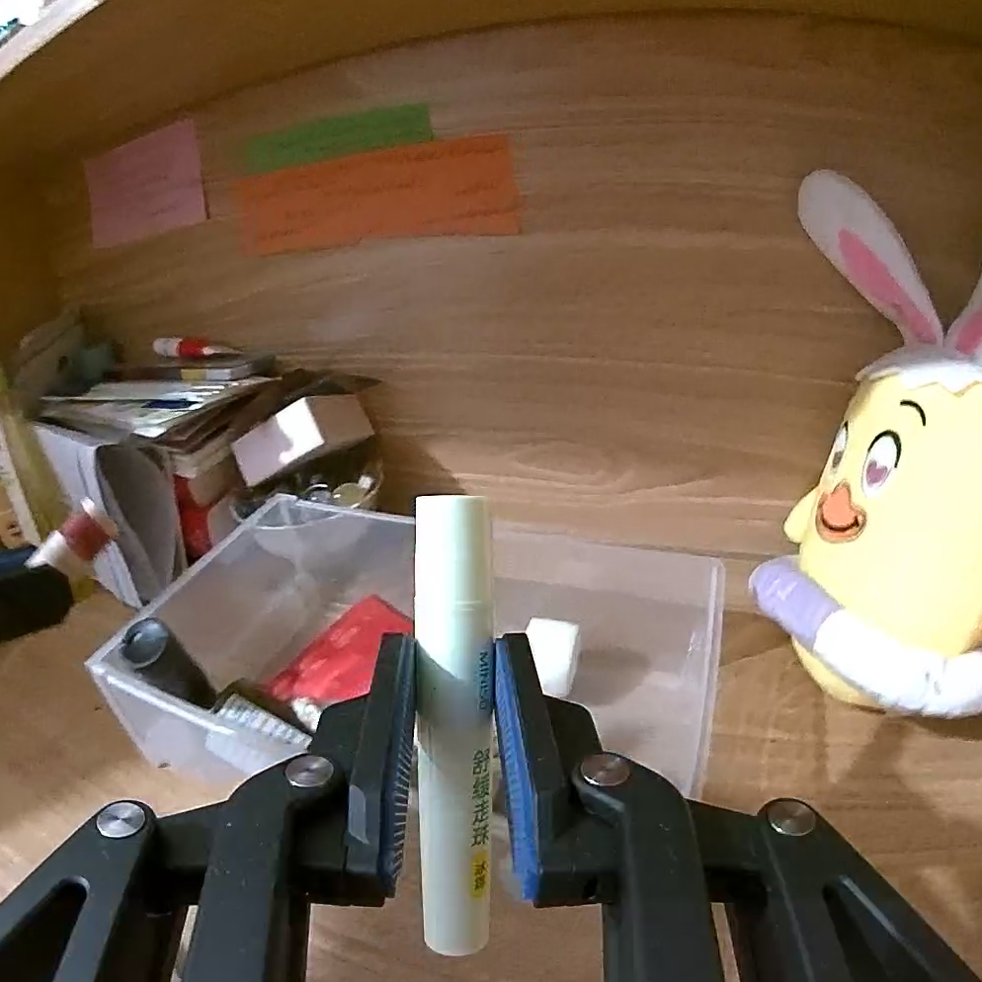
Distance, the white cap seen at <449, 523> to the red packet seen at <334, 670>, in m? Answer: 0.216 m
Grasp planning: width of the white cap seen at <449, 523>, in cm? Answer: 1.5 cm
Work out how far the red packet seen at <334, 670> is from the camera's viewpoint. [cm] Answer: 30.9 cm
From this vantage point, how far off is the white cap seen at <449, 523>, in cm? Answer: 11.8 cm
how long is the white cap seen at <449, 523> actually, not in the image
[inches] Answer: 0.8 in
